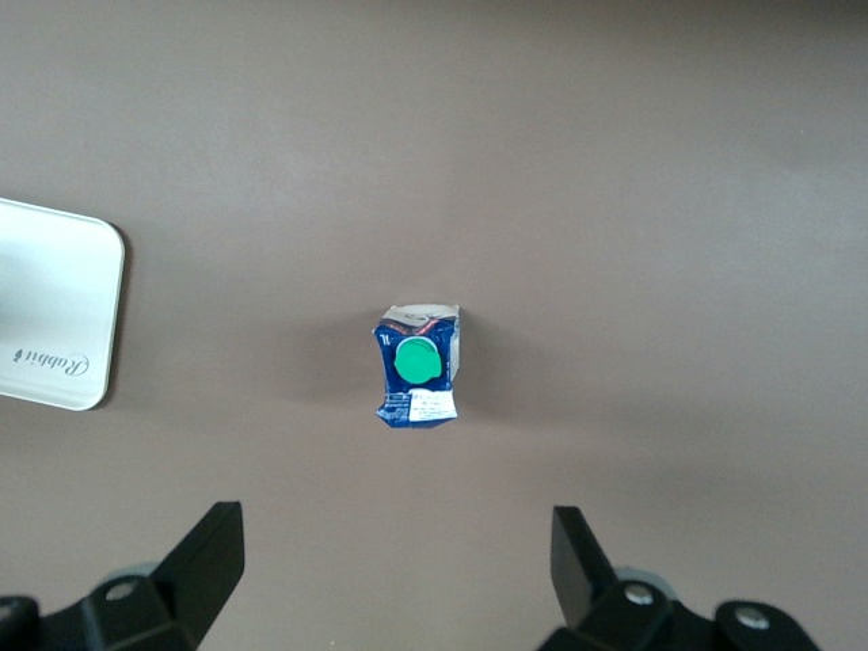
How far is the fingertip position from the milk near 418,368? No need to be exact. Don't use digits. twenty-two centimetres
